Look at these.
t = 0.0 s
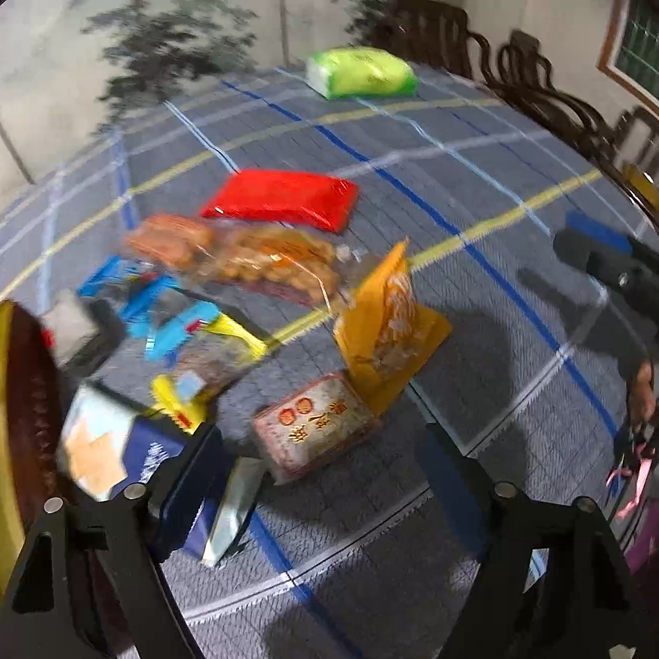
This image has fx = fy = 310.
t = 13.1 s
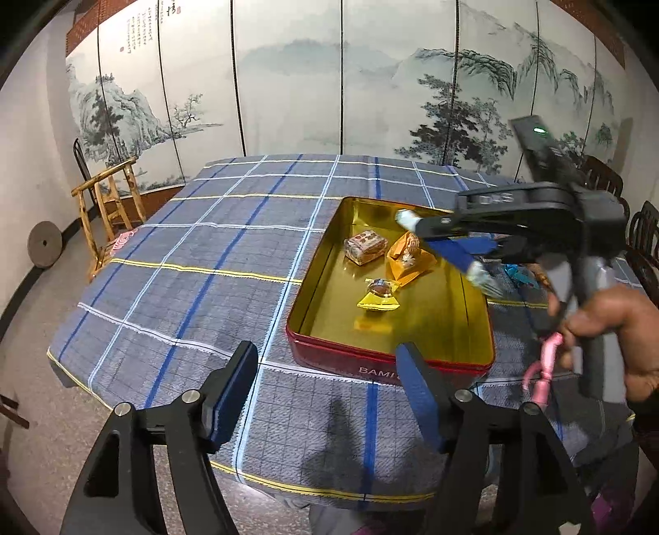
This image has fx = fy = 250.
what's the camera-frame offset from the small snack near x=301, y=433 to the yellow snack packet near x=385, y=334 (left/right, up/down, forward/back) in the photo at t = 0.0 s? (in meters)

right by 0.036, then up by 0.040, then forward by 0.010

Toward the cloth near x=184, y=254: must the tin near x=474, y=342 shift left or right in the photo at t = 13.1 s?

left

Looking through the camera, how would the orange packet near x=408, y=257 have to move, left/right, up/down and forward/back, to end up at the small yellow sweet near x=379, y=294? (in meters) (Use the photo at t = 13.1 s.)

left by 0.043, then down by 0.042, then back by 0.039

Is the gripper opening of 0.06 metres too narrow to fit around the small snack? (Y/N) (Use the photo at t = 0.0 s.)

N

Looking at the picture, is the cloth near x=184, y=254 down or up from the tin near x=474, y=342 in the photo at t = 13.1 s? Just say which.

up

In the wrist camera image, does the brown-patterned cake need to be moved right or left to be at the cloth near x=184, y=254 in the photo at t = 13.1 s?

left

